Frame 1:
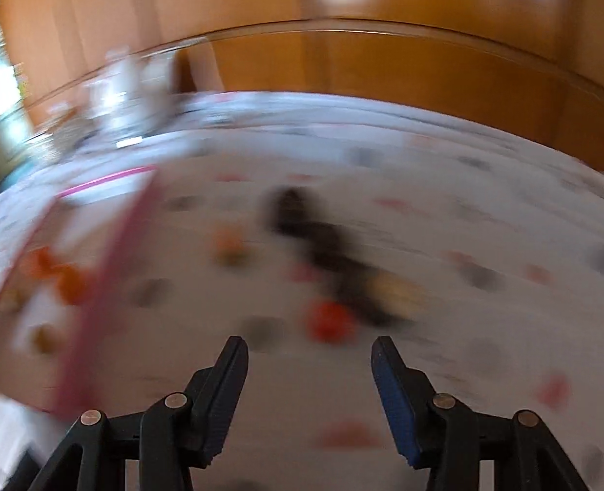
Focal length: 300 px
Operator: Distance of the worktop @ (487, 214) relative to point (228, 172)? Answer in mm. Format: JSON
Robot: {"result_mm": 302}
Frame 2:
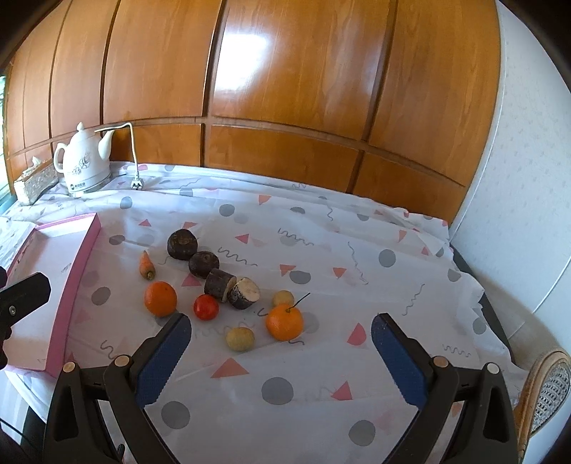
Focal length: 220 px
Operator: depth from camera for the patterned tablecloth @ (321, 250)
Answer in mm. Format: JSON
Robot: {"result_mm": 380}
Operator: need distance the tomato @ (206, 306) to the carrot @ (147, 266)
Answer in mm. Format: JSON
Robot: {"result_mm": 106}
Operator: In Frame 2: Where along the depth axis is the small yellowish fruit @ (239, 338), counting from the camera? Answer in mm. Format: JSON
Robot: {"result_mm": 204}
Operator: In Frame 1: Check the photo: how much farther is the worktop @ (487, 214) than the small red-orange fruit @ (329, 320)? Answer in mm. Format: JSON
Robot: {"result_mm": 93}
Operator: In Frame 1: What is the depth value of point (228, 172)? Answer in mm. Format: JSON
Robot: {"result_mm": 352}
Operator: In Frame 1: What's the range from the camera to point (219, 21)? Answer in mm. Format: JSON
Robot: {"result_mm": 424}
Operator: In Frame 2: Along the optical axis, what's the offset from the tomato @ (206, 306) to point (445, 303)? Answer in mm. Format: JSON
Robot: {"result_mm": 79}
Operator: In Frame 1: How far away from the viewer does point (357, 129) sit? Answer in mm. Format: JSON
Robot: {"result_mm": 359}
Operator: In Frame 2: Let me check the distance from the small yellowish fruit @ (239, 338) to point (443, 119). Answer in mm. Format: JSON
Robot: {"result_mm": 649}
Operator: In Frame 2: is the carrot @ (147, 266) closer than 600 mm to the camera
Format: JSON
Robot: {"result": true}
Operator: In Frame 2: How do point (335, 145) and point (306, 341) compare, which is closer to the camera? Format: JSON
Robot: {"result": "point (306, 341)"}
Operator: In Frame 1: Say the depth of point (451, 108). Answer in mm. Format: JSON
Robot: {"result_mm": 396}
